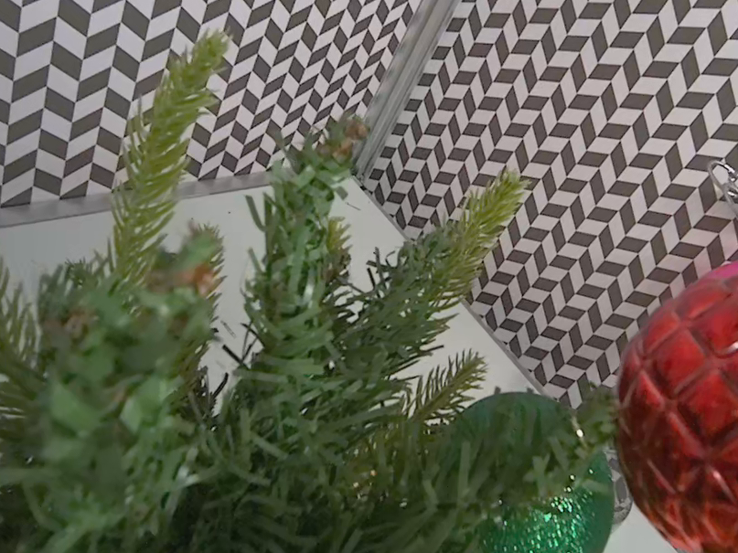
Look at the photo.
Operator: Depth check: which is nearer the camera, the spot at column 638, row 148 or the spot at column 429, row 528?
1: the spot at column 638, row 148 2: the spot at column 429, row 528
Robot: 2
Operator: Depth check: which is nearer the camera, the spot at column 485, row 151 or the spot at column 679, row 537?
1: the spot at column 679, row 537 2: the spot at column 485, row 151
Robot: 1
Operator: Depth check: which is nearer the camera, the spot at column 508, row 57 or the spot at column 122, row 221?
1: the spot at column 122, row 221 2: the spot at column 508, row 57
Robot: 1
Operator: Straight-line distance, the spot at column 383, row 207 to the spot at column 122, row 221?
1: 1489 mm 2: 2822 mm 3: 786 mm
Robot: 3
